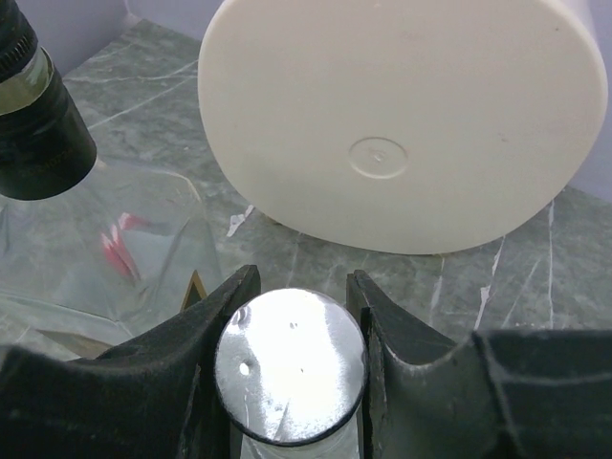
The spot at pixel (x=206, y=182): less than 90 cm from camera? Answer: Yes.
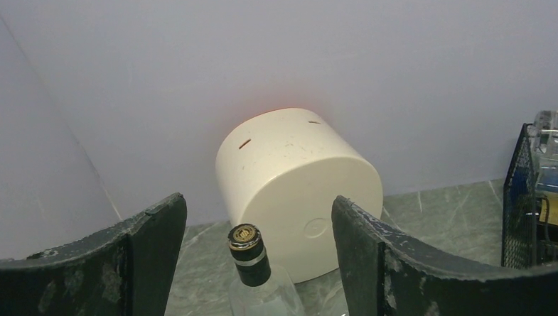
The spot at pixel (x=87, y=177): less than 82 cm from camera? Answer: Yes.
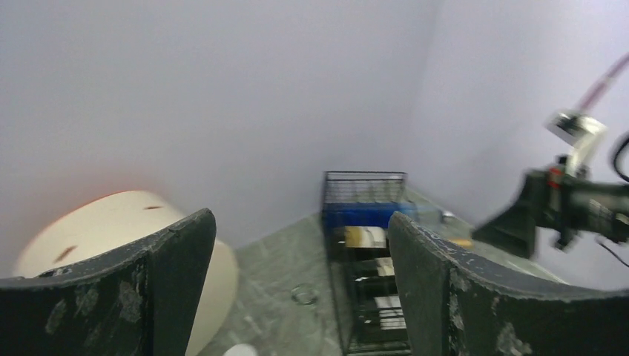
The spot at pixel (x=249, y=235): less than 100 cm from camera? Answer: Yes.
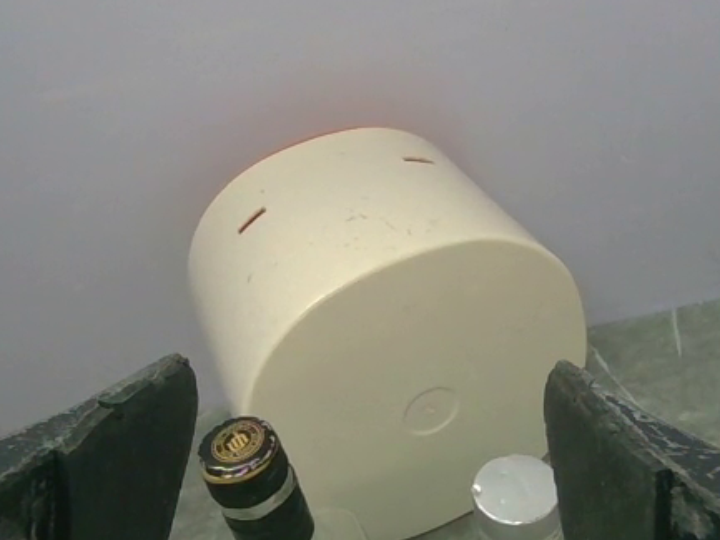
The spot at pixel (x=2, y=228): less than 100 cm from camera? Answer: Yes.
